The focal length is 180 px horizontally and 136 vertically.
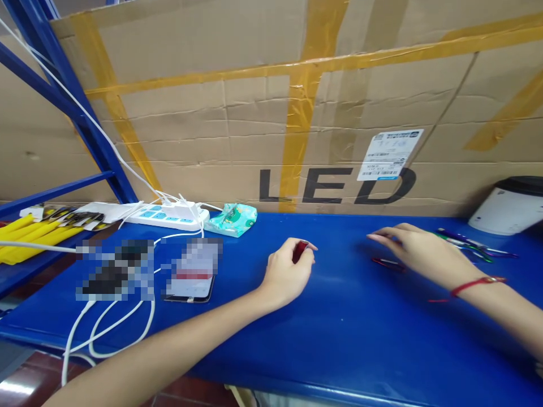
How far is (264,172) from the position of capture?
1.464 ft

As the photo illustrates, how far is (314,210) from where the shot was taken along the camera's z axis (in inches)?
20.80

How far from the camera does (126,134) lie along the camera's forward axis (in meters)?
0.344

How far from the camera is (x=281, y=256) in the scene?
266mm

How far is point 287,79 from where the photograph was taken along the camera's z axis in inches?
12.86

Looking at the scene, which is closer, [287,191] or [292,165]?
[292,165]

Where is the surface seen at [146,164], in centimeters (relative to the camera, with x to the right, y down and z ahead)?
(-32.2, -13.5, 40.1)

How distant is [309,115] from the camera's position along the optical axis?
1.200ft

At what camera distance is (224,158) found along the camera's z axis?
413 millimetres

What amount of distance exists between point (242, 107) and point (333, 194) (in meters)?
0.336

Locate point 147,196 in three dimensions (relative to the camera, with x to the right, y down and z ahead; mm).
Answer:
(-373, -27, 468)

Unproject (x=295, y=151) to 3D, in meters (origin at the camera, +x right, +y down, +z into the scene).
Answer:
(0.048, -0.148, 0.416)

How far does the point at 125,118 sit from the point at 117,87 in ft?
0.233

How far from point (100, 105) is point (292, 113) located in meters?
0.404

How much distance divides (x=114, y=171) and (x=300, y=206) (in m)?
0.513

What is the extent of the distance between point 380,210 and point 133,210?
642mm

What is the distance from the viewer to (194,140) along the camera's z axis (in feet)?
1.230

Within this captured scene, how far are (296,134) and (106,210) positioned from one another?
55.9 cm

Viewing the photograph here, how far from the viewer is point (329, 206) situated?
523mm
